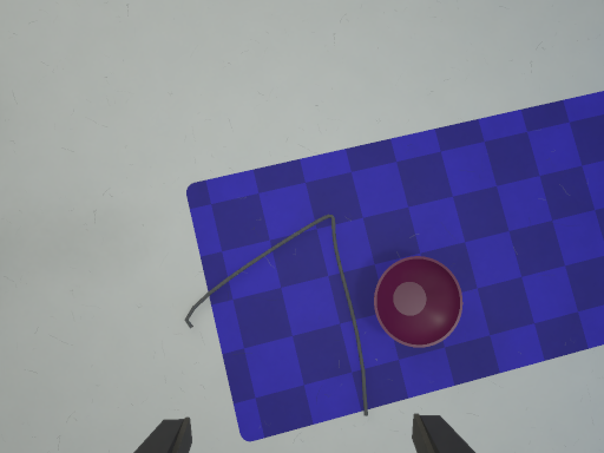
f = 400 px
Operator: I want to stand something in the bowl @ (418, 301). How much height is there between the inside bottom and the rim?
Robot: 0.029m
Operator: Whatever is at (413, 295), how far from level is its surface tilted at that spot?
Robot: 0 deg
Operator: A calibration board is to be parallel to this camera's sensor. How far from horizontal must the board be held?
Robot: 5 deg
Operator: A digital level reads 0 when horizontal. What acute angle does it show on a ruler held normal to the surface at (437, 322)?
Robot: 45 deg
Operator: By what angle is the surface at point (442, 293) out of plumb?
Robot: 47 deg
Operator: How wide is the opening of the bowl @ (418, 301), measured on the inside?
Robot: 0.091m
